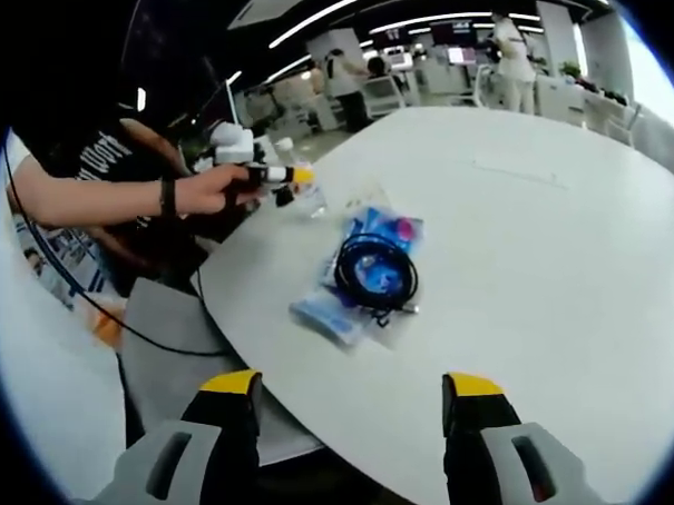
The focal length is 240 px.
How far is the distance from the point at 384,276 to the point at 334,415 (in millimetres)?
190

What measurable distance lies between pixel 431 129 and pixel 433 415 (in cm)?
80.8

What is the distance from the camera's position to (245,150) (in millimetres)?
334

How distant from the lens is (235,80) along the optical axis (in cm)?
397.5

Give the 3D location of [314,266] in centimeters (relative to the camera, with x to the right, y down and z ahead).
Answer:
(-3.8, 2.4, 39.7)

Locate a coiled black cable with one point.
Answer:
(374, 271)

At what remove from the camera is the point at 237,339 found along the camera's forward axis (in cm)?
34.1

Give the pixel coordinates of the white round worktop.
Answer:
[556, 240]

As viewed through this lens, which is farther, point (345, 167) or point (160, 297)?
point (345, 167)

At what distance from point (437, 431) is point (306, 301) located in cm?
23.6

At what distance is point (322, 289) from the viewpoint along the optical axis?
1.120 feet

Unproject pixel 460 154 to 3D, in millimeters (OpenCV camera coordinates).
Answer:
(312, -255, 504)

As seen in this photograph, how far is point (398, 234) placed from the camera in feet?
1.14

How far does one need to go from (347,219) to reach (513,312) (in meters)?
0.34

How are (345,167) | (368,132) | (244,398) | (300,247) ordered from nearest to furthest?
(244,398) < (300,247) < (345,167) < (368,132)

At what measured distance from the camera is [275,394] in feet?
0.83

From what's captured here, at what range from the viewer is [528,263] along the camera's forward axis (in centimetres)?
24.5

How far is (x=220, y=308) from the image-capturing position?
414mm

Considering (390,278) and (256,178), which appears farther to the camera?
(256,178)
